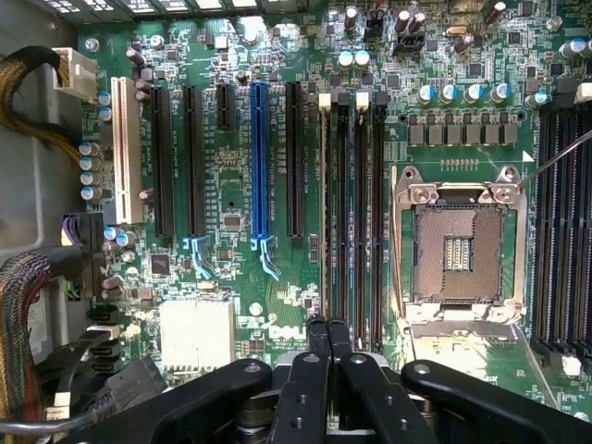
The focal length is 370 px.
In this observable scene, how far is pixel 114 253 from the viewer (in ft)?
0.763

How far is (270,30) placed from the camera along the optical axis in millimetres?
214

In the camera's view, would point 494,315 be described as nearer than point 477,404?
No

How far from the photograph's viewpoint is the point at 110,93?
8.81 inches

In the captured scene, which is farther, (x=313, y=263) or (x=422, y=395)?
(x=313, y=263)

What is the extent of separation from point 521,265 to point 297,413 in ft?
0.612

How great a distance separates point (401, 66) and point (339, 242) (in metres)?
0.109

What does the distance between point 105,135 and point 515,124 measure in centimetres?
23.9

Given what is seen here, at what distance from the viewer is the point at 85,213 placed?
22.2 cm

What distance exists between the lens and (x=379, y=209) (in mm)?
213

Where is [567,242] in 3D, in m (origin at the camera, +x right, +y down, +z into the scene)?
(0.155, 0.010, 0.205)

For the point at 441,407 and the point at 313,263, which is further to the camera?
the point at 313,263

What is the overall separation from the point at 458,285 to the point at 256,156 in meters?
0.140

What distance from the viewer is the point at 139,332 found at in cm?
23.6

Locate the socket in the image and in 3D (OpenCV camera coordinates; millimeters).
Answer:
(457, 250), at (95, 14, 213)

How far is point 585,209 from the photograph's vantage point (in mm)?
204

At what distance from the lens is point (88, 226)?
217 millimetres

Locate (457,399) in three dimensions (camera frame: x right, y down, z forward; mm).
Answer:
(41, 44, 91)
